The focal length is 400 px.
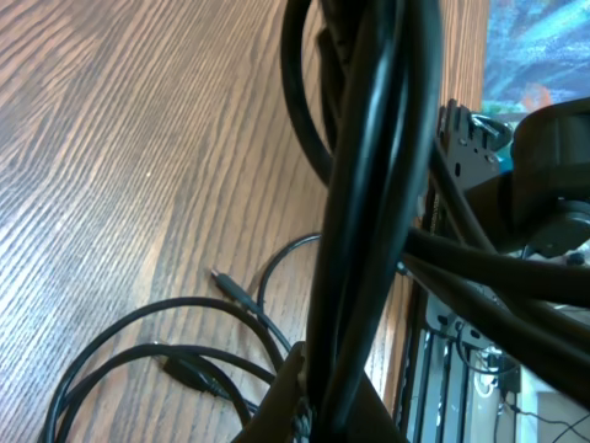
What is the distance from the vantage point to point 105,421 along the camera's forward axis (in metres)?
0.225

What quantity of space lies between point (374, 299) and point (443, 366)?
276 mm

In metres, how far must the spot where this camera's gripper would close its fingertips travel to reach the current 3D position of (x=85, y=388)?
0.187

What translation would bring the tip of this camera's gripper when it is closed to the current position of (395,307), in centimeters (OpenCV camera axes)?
(7.5, 3.6, 22.7)

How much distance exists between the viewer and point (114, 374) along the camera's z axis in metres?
0.234

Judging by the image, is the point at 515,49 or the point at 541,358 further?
the point at 515,49

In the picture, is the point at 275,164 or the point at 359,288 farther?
the point at 275,164

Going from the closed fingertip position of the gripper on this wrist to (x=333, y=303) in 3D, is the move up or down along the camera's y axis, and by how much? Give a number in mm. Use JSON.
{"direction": "up", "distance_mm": 19}

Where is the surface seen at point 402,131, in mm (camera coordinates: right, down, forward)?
(17, -15, 63)

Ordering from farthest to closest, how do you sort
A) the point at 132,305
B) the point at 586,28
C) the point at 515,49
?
the point at 515,49
the point at 586,28
the point at 132,305

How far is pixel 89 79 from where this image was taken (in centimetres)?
28.2

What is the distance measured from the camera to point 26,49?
27.2cm

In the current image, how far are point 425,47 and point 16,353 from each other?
0.249 m

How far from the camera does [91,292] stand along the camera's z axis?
0.243 m

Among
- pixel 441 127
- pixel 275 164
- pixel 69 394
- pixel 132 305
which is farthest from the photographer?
pixel 441 127

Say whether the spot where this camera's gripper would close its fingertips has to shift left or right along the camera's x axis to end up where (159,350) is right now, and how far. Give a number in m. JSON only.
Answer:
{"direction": "left", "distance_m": 0.087}

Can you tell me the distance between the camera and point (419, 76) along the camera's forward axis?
0.198 ft

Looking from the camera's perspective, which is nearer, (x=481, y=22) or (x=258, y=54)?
(x=258, y=54)

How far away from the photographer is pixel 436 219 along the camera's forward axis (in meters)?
0.334

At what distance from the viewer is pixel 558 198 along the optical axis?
224 millimetres

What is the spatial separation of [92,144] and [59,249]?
71 millimetres

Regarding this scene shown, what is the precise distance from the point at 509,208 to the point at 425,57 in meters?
0.253

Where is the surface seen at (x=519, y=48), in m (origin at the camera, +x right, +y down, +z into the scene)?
(0.452, -0.348, 0.763)

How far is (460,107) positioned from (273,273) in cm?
27.4

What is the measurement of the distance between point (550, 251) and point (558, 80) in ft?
2.395

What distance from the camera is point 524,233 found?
0.256m

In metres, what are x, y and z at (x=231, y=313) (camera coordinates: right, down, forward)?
(-0.041, 0.060, 0.268)
